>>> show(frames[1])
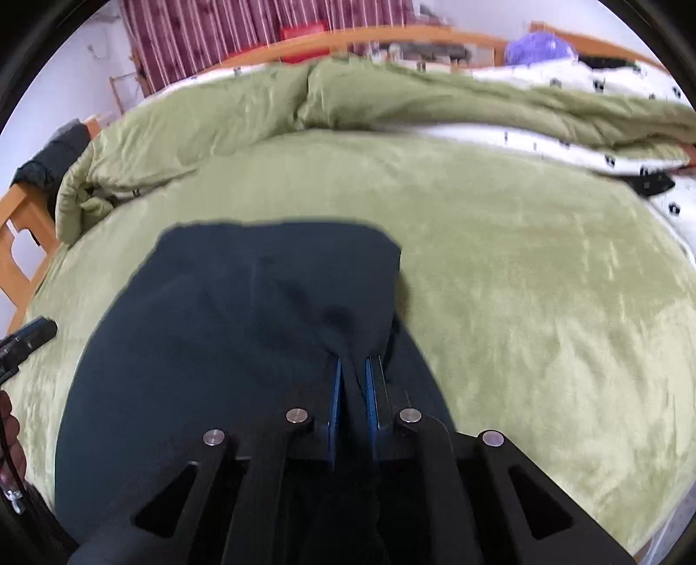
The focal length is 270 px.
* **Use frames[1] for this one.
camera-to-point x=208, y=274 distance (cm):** 16
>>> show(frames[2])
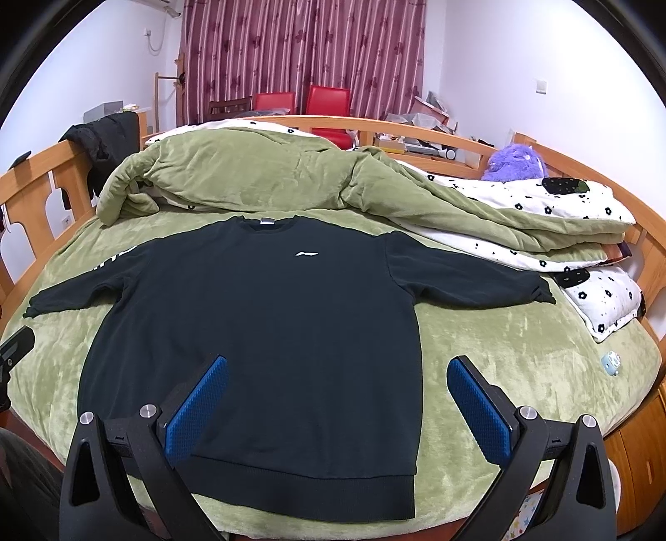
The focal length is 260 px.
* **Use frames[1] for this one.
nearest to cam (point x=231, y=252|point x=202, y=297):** point x=202, y=297
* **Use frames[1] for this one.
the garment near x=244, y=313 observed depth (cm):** 14
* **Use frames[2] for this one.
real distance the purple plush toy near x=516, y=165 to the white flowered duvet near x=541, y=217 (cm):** 56
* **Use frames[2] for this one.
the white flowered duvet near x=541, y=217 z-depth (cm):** 57
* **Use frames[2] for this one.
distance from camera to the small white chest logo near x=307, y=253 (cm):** 55
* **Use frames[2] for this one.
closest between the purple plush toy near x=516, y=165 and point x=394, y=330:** point x=394, y=330
